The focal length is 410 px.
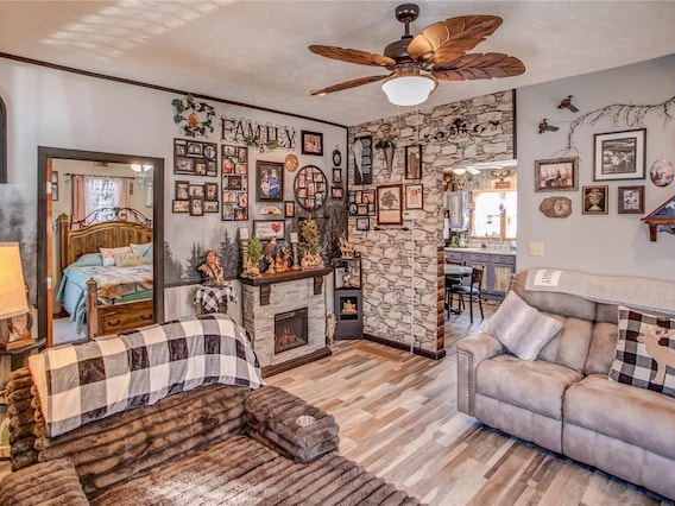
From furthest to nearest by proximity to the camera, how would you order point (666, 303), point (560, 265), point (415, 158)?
point (415, 158) → point (560, 265) → point (666, 303)

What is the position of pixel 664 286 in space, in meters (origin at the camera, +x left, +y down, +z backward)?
(-2.41, 0.25, -3.14)

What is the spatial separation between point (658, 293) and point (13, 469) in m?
4.04

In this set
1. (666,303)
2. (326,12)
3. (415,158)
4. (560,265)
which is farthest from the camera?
(415,158)

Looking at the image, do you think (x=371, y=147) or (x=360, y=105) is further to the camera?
(x=371, y=147)

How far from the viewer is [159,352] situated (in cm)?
214

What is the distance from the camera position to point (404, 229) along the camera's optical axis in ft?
16.7

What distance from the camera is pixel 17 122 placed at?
120 inches

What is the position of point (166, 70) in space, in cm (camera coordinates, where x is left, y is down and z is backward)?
(140, -150, -335)

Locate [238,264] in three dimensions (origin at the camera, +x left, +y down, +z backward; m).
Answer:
(1.08, 0.12, -4.45)

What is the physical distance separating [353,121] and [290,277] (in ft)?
7.40

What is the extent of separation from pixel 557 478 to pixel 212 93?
4.20 meters

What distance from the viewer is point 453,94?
4152 mm

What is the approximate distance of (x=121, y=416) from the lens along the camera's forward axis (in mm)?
1957

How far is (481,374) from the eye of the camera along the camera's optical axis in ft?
10.6

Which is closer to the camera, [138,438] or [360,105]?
[138,438]

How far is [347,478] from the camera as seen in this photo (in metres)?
1.79

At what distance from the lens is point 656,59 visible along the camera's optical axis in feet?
10.7

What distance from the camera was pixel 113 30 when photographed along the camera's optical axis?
2.61 meters

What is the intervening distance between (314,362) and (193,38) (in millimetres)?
3399

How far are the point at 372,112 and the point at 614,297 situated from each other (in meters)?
3.09

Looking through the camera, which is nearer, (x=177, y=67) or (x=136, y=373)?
(x=136, y=373)

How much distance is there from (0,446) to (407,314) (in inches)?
156
